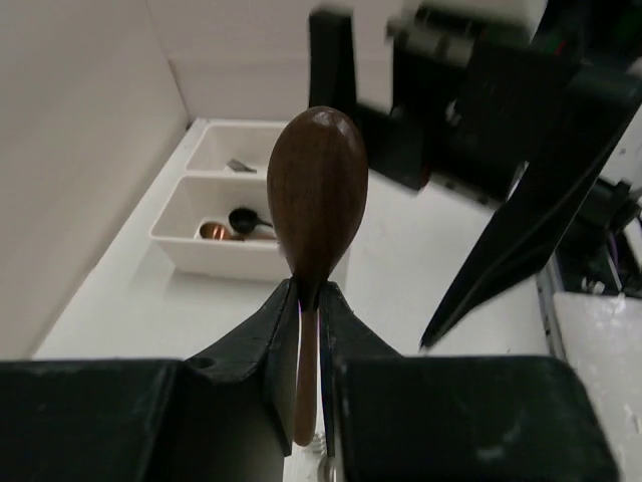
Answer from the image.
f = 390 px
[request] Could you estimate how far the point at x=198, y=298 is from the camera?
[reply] 23.5 inches.
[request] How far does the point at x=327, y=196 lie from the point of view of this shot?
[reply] 4.6 inches.
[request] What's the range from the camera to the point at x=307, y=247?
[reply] 5.0 inches.
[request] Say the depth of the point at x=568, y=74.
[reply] 5.3 inches.
